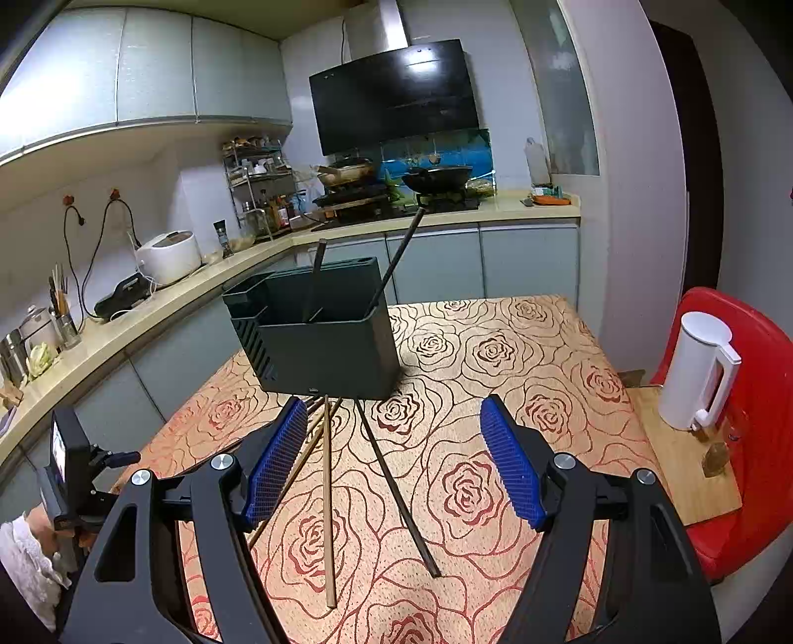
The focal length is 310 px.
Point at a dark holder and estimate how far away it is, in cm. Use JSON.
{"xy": [340, 354], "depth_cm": 35.3}
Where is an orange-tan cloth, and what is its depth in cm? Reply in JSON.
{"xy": [527, 349], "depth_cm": 40.8}
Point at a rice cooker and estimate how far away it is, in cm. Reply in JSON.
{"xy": [172, 255], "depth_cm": 95.5}
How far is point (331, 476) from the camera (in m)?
0.276
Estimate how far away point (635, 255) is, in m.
0.666
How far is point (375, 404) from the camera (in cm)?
37.1
